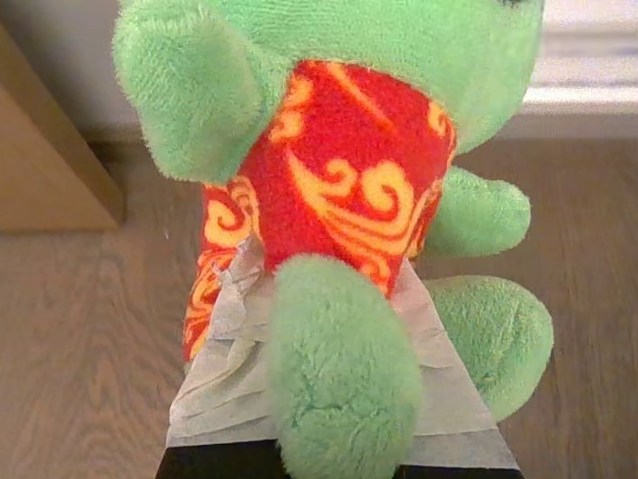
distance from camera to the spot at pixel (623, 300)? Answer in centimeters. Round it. about 71 centimeters
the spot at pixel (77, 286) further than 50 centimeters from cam yes
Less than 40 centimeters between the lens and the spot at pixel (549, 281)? no
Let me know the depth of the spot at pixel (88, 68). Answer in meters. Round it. about 0.57 meters
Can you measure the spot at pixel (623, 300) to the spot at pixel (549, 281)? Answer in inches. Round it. about 3 inches
